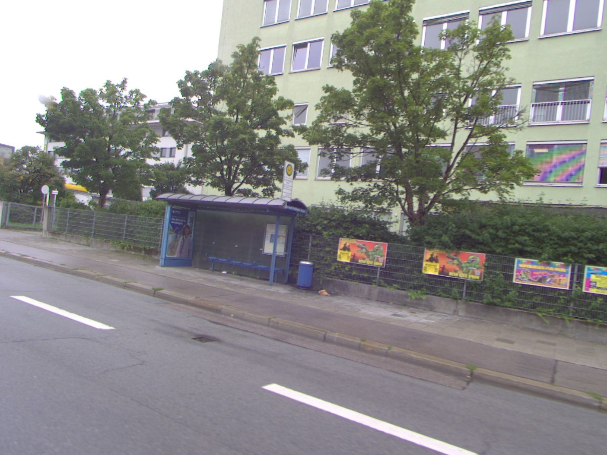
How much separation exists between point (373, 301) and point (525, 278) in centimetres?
404

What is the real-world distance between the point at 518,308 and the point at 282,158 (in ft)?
33.3

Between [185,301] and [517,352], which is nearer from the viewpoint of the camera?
[517,352]

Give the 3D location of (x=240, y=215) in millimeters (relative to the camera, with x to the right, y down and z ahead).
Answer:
(-2339, -415, 15791)

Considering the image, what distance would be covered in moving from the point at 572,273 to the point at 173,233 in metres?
12.5

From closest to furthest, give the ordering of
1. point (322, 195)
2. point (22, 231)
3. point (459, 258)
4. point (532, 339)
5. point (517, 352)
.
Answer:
point (517, 352) < point (532, 339) < point (459, 258) < point (322, 195) < point (22, 231)

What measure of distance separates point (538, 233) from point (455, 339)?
4.23 metres

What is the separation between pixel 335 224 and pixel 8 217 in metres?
22.5

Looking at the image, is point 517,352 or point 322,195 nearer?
point 517,352

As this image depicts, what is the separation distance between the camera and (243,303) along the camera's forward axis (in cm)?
1015

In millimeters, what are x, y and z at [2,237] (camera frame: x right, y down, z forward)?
(-15364, 514, 21752)

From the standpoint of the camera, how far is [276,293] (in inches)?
482

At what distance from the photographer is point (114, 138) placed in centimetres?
2415

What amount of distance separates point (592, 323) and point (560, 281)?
3.74ft

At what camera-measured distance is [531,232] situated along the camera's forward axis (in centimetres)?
1077

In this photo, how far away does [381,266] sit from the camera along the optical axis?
12.7 m

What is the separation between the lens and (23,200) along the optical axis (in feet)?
104

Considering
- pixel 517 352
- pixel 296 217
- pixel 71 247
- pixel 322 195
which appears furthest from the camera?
pixel 322 195

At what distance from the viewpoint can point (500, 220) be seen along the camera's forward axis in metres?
11.1

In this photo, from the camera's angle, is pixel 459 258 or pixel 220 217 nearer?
pixel 459 258

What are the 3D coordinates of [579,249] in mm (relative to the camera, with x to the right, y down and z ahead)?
(6629, 514, 10249)

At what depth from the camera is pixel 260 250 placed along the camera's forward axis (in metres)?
15.5

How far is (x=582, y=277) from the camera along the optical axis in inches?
411
